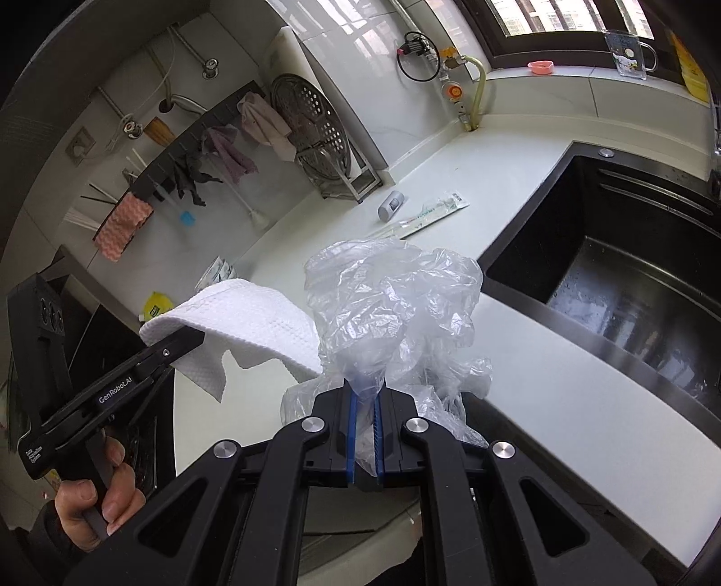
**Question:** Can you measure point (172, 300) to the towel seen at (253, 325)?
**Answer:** Around 70.0 centimetres, point to point.

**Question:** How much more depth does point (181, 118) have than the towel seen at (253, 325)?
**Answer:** That's about 29.2 centimetres.

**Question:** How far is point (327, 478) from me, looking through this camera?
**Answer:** I'd say 6.7 centimetres.

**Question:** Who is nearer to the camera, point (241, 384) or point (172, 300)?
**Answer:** Going with point (241, 384).

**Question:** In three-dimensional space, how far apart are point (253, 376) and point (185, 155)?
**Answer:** Somewhere around 55.6 centimetres.

